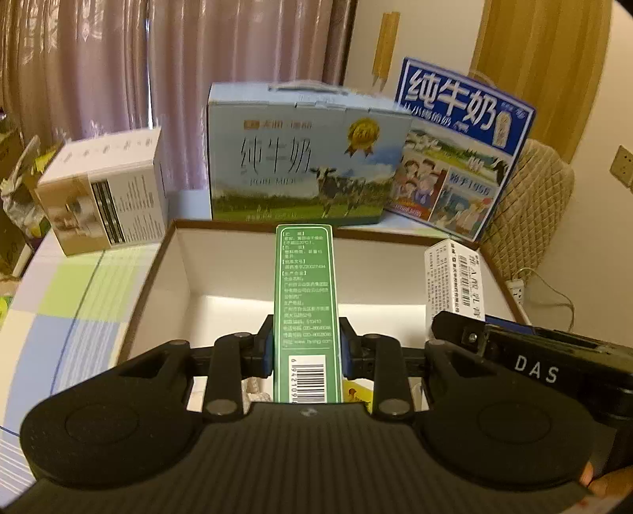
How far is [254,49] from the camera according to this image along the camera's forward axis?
1.00 metres

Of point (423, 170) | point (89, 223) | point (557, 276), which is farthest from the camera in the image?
point (557, 276)

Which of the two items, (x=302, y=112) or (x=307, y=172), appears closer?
(x=302, y=112)

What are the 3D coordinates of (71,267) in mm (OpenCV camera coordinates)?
(-354, 22, 335)

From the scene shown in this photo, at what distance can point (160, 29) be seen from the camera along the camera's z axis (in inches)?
32.12

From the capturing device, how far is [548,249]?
0.74 meters

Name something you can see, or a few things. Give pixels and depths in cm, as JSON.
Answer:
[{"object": "pale blue milk case", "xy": [301, 158], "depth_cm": 37.5}, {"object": "ointment box", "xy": [455, 277], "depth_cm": 18.4}, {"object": "dark blue milk case", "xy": [459, 150], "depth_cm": 41.7}, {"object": "small white box", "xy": [107, 194], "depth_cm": 31.5}, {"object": "tall green medicine box", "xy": [305, 285], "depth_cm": 13.9}, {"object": "open white carton", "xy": [237, 261], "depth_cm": 30.7}]

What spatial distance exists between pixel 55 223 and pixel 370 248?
422mm

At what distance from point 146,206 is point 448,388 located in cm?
39.7

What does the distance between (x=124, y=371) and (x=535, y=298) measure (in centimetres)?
110.3

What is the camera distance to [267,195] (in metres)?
0.40

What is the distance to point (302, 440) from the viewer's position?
0.167 ft

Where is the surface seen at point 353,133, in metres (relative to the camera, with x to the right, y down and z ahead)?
(0.057, -0.158, 0.368)

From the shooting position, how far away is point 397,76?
0.69m

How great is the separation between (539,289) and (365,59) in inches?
39.29

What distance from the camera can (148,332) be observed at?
0.690ft

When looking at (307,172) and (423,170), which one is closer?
(307,172)

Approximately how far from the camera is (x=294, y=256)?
5.75 inches
